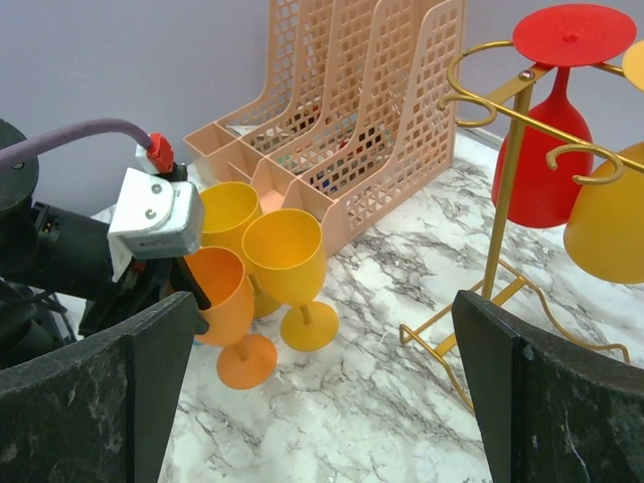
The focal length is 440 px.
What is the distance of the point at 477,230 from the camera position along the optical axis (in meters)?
0.63

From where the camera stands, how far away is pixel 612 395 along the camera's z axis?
0.200 ft

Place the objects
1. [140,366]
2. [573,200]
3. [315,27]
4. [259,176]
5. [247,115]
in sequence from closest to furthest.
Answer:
[140,366] → [573,200] → [259,176] → [315,27] → [247,115]

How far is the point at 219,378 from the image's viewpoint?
0.53 m

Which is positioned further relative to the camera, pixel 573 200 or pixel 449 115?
pixel 449 115

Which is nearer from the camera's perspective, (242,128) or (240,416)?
(240,416)

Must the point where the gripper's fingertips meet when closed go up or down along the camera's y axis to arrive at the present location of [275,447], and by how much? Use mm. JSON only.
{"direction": "down", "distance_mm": 200}

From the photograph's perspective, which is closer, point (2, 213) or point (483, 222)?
point (2, 213)

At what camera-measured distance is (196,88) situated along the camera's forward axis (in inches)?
32.57

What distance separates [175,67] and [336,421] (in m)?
0.65

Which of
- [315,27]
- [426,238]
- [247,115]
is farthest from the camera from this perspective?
[247,115]

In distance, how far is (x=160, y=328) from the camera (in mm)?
122

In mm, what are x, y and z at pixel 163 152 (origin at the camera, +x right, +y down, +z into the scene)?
(-94, -53, 263)

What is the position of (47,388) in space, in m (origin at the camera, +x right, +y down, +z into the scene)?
(-0.047, 0.025, 0.076)

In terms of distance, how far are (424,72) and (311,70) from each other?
270mm

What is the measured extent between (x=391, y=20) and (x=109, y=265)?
1.634 feet

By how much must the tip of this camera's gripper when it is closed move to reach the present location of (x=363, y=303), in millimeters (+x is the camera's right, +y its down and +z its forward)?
(54, 62, 426)

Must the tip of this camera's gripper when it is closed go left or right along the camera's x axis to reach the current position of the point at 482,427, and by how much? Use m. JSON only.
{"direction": "right", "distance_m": 0.043}

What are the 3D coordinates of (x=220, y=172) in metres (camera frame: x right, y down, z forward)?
(-0.167, -0.115, 0.735)

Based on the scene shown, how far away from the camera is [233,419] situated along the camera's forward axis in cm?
49.3

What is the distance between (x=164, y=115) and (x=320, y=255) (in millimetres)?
540

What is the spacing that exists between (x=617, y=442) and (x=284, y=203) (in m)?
0.59

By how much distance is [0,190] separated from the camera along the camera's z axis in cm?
22.3

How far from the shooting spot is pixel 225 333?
42.7 cm

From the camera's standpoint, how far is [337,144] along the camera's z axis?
773 millimetres

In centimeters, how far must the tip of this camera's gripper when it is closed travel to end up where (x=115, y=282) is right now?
19.5

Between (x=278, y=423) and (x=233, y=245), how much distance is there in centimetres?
20.2
